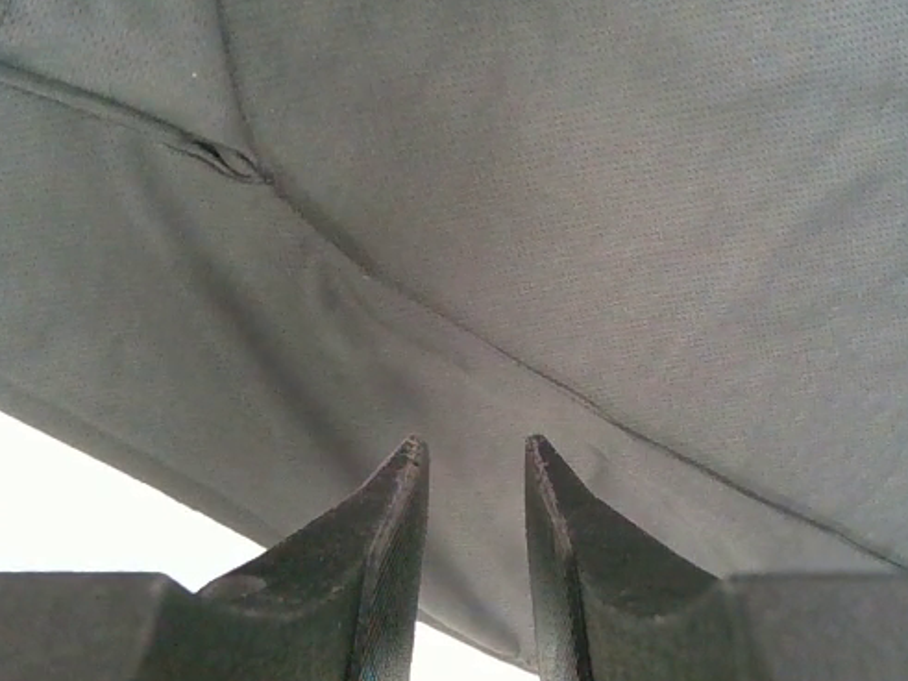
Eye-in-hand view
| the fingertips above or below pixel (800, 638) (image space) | above |
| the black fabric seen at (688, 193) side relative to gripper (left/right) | right |
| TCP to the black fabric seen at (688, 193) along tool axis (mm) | 68 |
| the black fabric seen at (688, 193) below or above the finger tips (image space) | above |
